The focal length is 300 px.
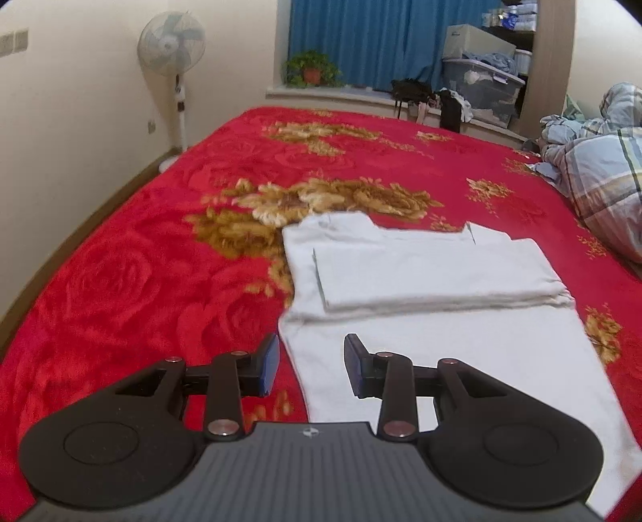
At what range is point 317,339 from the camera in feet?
1.029

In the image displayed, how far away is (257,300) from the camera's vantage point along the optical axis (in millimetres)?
359

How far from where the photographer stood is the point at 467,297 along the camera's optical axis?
1.176 feet

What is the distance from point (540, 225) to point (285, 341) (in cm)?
77.3

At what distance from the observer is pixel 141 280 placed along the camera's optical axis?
1.187ft

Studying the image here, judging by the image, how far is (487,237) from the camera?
0.512 m

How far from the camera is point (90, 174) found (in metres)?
1.192

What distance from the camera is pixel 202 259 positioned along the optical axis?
41.0 cm

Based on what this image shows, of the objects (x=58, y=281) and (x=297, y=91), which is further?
(x=297, y=91)

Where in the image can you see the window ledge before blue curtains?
(360, 35)

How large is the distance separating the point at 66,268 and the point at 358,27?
2654 millimetres

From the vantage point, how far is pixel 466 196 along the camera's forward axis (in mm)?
706

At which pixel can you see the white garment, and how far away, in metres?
[441,341], 0.325 metres

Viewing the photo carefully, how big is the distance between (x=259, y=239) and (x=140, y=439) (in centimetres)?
42.3

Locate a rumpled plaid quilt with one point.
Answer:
(602, 172)

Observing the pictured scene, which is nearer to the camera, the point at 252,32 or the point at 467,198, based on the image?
the point at 467,198

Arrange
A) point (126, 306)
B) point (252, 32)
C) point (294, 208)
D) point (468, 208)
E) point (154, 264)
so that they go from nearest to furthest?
point (126, 306) < point (154, 264) < point (294, 208) < point (468, 208) < point (252, 32)

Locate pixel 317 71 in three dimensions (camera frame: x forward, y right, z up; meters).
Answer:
(1.938, 0.030, 1.509)

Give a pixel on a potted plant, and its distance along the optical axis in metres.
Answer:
(311,67), 1.910 metres

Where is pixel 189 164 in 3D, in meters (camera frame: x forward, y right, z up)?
(0.714, -0.331, 0.277)

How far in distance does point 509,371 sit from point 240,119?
50.08 inches

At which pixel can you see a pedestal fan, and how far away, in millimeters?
(172, 43), 1238 millimeters
